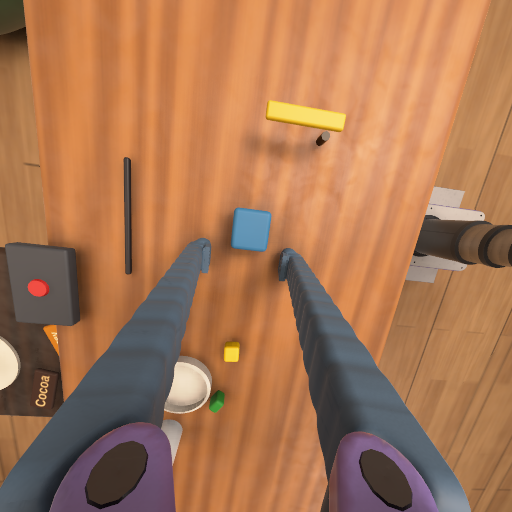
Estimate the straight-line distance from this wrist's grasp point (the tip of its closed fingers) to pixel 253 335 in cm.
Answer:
14.3

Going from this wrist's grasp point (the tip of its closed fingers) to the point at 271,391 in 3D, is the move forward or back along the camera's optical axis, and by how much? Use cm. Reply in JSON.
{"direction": "forward", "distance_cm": 7.1}

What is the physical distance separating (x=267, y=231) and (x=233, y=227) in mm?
45

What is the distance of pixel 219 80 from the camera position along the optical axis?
0.257 metres

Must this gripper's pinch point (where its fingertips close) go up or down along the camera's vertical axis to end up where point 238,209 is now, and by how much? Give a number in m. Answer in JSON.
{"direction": "up", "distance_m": 0.064}

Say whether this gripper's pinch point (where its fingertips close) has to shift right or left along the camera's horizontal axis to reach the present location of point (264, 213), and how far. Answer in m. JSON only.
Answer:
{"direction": "right", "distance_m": 0.028}

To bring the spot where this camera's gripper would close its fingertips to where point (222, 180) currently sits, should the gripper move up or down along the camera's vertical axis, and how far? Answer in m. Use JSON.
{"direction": "up", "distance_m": 0.115}

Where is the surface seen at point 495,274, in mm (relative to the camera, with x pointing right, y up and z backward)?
(1548, -120, -1254)

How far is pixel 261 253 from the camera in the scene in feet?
1.024

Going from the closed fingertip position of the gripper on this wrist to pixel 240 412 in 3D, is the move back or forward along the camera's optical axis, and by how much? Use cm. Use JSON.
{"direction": "forward", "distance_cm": 7.8}

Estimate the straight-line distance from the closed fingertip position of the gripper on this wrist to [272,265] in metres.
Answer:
0.047

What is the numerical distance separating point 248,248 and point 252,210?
0.050 m

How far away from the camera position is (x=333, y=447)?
0.206ft

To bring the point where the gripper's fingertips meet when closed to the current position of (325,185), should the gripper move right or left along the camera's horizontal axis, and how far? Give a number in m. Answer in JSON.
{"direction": "right", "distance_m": 0.122}

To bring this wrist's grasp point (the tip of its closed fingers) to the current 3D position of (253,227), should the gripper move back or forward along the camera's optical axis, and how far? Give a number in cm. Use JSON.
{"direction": "back", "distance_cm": 4.9}

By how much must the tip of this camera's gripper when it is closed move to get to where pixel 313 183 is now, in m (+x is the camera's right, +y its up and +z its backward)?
(0.103, 0.114, 0.010)

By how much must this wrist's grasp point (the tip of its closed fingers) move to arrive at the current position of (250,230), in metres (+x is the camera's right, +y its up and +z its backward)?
(0.009, 0.038, 0.048)

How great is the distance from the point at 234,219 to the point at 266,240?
0.165 feet

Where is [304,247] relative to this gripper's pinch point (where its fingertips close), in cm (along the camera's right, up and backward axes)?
(9.5, 1.8, -1.1)

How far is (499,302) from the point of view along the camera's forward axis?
1.302m
